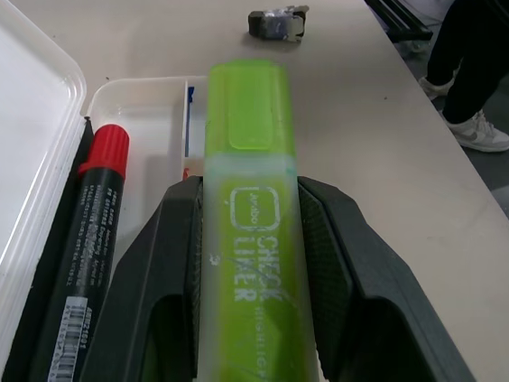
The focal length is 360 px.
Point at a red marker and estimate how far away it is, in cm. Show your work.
Location: (94, 220)
Edge pixels: (64, 251), (112, 262)
Size in pixels = √((112 − 64)² + (262 − 251)²) = 49 px
Real size ≈ 1.7 cm
Depth = focal length × real size / size in pixels = 360 × 1.7 / 49 = 12.5 cm
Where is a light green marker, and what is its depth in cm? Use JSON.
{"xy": [246, 210], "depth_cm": 8.4}
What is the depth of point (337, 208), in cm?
7.6
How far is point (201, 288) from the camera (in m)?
0.076
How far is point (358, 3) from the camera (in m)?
0.297
